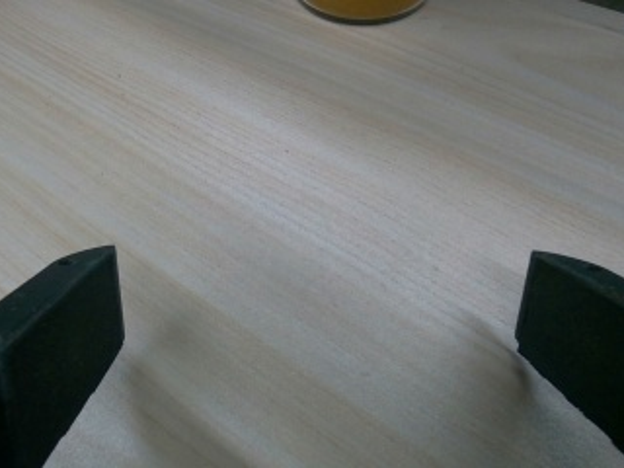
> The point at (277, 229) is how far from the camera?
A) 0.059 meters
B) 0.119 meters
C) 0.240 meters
B) 0.119 meters
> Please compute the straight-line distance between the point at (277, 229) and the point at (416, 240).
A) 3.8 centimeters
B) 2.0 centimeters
A) 3.8 centimeters
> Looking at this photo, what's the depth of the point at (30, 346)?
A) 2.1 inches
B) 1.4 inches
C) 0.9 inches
A) 2.1 inches
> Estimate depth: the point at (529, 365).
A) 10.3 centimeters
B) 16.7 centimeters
A) 10.3 centimeters
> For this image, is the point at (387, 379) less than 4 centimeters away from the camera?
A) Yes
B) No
B) No
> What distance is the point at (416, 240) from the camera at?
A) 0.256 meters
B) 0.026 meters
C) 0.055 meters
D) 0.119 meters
D) 0.119 meters
